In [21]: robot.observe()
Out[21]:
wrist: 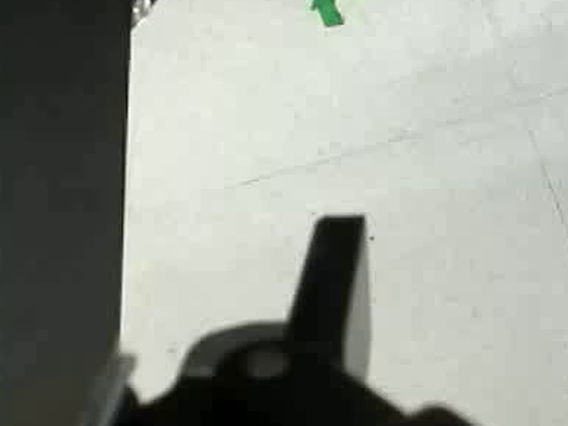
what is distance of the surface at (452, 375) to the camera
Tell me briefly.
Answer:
Estimated at 5.2 ft.
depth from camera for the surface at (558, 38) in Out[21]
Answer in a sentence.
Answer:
It's roughly 4.3 ft from the lens.
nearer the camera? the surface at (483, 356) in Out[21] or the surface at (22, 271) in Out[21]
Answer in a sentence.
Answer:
The surface at (22, 271) in Out[21] is closer.
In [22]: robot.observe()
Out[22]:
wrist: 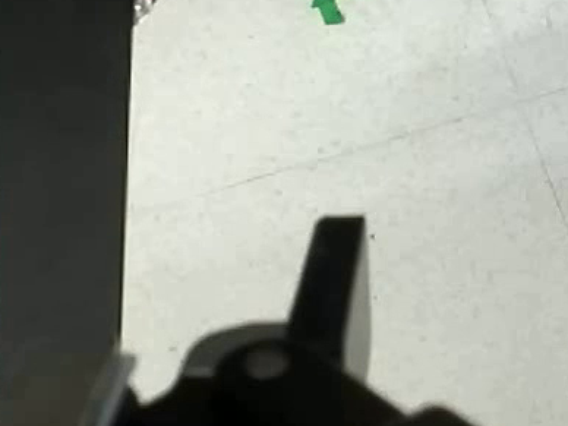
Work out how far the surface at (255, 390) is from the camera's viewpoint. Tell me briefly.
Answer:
About 0.4 ft from the camera.
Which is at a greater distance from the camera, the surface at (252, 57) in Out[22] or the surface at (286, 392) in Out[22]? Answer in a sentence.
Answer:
The surface at (252, 57) in Out[22] lies farther out.
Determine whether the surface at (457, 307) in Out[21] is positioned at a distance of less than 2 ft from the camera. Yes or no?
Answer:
no
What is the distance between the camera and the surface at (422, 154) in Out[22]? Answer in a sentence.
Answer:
The camera is 4.7 ft from the surface at (422, 154) in Out[22].
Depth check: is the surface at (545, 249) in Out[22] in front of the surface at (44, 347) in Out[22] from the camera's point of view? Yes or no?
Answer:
no
